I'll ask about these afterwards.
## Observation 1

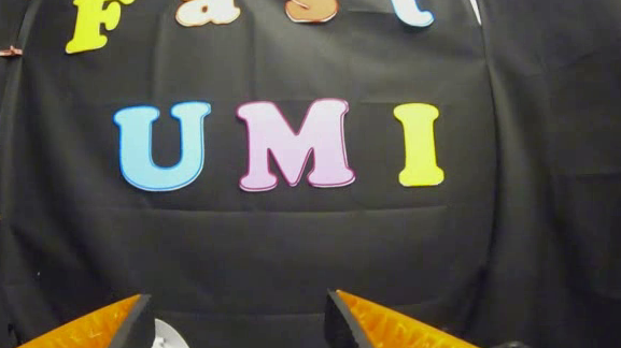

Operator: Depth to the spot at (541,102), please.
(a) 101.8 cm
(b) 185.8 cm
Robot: (a)
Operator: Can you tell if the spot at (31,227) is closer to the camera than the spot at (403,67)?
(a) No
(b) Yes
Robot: (b)
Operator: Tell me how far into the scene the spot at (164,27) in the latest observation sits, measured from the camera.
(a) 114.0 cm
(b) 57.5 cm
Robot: (a)
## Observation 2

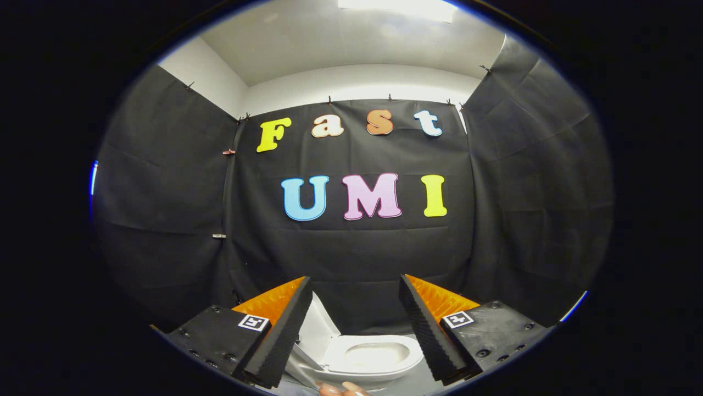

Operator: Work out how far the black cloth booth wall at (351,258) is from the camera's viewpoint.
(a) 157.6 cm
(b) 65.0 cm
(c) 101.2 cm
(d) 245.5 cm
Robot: (c)
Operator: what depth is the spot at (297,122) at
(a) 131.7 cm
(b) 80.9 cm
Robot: (a)
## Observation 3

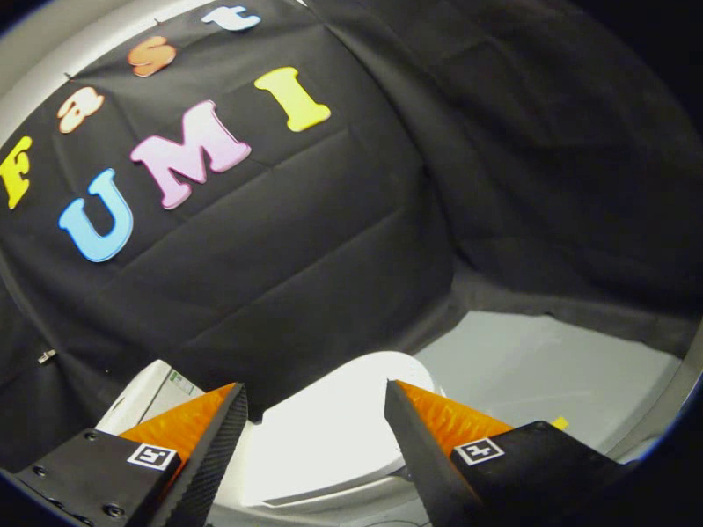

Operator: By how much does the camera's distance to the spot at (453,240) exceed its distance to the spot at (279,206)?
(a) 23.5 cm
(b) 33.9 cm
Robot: (a)
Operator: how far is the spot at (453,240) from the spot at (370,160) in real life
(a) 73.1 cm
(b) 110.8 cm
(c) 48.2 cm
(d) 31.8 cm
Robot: (c)
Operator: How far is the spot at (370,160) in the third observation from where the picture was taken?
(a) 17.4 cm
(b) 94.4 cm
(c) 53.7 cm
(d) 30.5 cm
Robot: (b)
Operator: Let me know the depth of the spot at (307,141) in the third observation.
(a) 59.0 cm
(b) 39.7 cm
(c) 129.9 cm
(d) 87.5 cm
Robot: (d)
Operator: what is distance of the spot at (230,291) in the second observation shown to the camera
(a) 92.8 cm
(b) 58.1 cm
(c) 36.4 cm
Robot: (a)
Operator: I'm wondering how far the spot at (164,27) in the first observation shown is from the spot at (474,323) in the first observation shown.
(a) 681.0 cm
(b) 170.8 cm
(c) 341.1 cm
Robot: (b)
